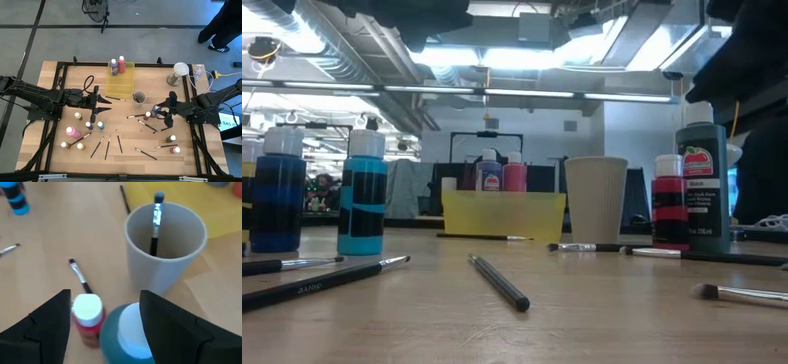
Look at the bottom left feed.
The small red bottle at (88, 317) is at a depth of 18.0 cm.
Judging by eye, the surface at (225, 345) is 6.2 cm from the camera.
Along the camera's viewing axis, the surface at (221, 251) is 34.9 cm out.
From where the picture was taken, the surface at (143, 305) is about 10.3 cm away.
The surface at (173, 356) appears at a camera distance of 7.8 cm.
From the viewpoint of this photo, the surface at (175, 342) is 7.6 cm away.
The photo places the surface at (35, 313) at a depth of 7.3 cm.
